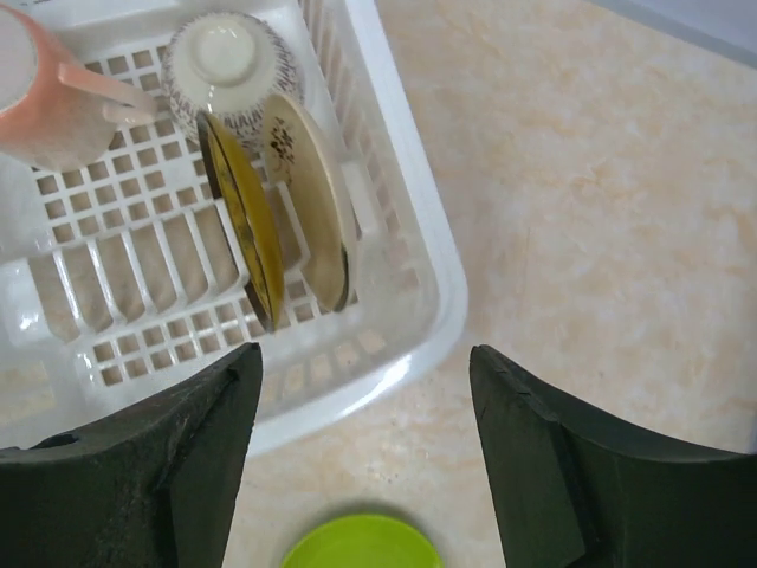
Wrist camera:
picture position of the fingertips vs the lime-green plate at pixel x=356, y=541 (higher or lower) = higher
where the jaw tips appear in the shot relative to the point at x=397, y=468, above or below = above
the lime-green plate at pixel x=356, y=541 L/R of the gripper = left
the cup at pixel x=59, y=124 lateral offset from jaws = left by 21.2 centimeters
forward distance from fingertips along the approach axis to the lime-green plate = 0.6 centimeters
